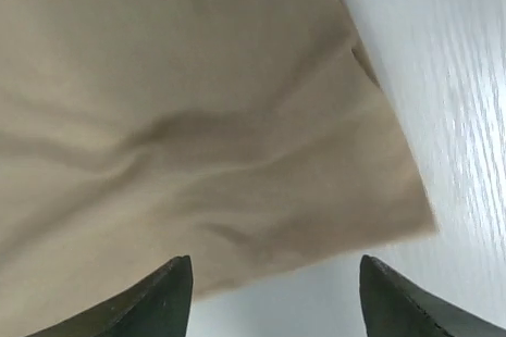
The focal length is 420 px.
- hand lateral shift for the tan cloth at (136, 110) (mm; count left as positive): +81
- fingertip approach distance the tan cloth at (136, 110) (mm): 119
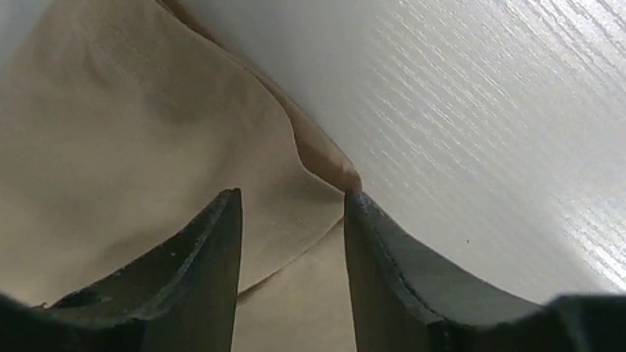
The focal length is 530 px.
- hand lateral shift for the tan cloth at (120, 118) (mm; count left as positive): +55
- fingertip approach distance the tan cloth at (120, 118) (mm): 31
